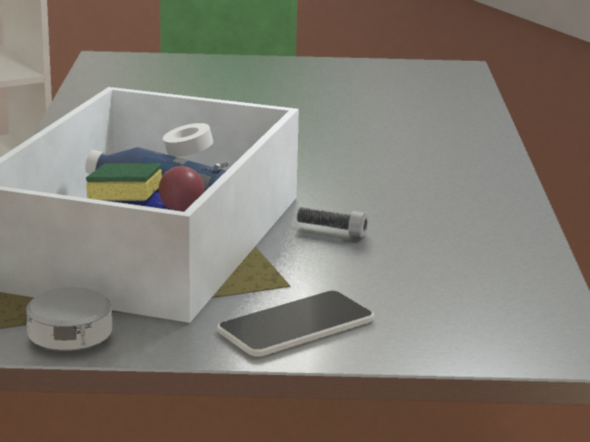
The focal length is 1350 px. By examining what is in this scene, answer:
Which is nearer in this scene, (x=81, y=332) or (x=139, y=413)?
(x=81, y=332)

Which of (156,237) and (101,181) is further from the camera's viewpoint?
(101,181)

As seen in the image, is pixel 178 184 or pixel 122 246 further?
pixel 178 184

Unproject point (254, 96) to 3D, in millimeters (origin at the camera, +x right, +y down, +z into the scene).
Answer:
(-64, -199, 2152)

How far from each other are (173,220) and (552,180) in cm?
240.6

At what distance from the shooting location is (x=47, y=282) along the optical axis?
1440 millimetres

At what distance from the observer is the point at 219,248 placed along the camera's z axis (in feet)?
4.816

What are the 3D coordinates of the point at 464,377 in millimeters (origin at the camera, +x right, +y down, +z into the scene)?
(165, 152, 1315)

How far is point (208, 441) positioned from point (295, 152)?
32.70 inches

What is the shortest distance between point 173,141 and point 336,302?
1.051 ft

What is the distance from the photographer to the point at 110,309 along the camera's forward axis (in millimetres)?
1360

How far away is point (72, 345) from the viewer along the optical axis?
1334 millimetres

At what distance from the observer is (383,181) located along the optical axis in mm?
1808

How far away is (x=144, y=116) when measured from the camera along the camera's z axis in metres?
1.755

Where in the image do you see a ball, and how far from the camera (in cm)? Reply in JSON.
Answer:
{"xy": [180, 188], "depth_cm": 148.7}

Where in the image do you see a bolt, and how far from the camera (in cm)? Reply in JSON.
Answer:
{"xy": [336, 220], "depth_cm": 162.9}

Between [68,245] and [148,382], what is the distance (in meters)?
0.189

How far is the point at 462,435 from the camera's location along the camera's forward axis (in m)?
2.413

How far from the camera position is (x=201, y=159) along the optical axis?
5.751 feet
